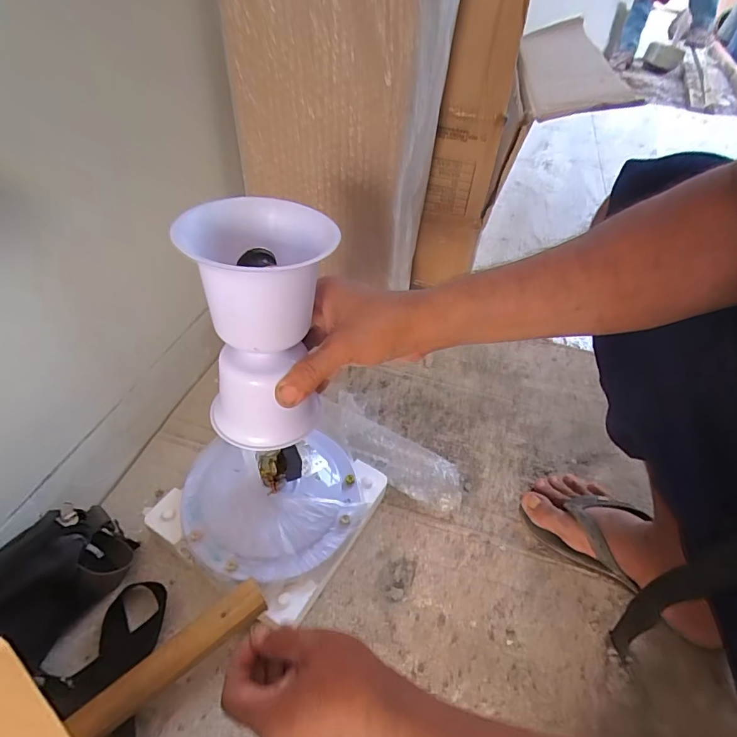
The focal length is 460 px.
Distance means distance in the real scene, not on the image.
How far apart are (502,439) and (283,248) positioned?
448mm

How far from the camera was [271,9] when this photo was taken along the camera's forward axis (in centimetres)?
47.6

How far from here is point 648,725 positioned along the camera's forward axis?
42.3cm

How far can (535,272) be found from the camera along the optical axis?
31.2 cm

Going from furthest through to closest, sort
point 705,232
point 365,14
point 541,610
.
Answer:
1. point 541,610
2. point 365,14
3. point 705,232

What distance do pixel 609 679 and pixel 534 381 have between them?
41.1 cm

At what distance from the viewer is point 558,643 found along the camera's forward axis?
471mm

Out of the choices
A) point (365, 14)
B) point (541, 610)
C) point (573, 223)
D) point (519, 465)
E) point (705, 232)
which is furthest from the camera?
point (573, 223)

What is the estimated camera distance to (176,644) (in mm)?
394

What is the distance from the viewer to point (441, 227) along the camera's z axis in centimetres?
78.4

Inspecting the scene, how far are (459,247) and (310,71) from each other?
410 millimetres

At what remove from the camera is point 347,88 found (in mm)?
495

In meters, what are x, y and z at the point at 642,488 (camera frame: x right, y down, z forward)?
(0.367, 0.160, 0.608)

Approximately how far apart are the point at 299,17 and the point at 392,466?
19.83 inches

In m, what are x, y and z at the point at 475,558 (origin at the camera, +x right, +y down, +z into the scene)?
(0.124, 0.220, 0.526)

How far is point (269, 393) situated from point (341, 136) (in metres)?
0.348

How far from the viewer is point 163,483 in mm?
559

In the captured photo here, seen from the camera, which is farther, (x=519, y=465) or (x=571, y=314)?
(x=519, y=465)

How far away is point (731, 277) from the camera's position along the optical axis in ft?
0.918

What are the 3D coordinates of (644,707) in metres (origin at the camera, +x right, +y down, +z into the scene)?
(0.263, 0.322, 0.433)

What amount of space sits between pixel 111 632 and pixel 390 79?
614mm

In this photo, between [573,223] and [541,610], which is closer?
[541,610]

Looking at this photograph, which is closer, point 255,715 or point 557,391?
point 255,715
